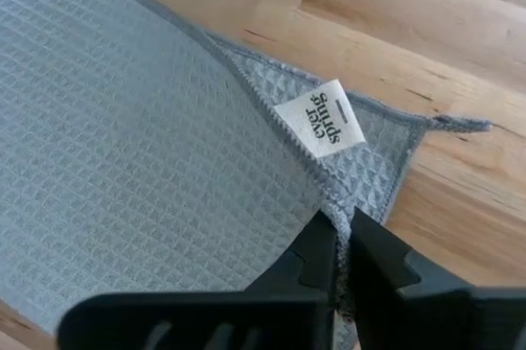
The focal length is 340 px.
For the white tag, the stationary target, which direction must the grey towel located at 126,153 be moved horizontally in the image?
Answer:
Right.
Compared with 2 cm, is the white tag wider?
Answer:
Yep.
